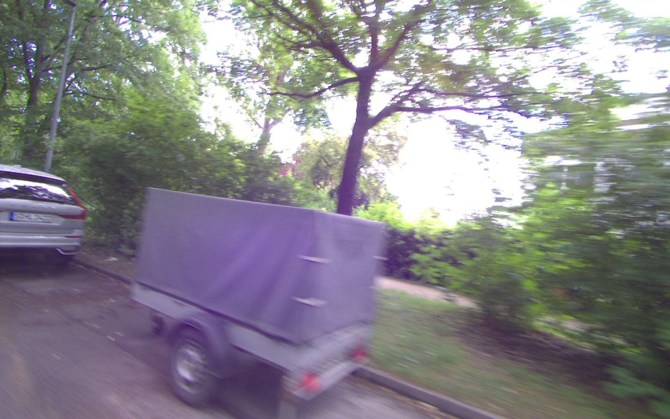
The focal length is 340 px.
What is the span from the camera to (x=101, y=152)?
7.75 metres

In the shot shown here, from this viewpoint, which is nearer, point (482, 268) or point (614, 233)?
point (614, 233)

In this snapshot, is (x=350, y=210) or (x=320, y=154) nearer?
(x=350, y=210)

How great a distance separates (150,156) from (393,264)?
298 inches

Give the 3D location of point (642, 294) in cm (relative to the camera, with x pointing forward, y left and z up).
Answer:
(314, -279, -66)

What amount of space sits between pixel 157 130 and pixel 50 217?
2.74 meters

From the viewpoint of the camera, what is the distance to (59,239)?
5581 mm

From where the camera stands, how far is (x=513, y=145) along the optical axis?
178 inches

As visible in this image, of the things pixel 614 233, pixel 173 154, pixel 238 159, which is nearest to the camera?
pixel 614 233

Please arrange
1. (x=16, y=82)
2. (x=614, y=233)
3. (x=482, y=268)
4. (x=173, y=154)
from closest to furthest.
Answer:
(x=614, y=233) < (x=482, y=268) < (x=173, y=154) < (x=16, y=82)

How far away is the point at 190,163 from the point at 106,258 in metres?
2.54

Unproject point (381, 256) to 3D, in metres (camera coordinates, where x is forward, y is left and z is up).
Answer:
(3.27, -0.43, -0.34)

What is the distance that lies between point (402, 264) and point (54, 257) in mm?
9218

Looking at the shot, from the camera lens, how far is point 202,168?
8.47m

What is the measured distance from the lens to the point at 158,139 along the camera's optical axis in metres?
7.64

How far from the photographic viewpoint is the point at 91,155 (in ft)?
23.3

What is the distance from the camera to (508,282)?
5421 millimetres

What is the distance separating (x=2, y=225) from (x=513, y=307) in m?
7.53

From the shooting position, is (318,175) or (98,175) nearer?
(98,175)

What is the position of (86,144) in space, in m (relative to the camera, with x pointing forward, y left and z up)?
(7.19, 5.23, 1.49)

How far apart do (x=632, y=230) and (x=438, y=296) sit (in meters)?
5.08

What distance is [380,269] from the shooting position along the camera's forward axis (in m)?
3.18

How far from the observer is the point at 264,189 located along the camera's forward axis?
6904 mm
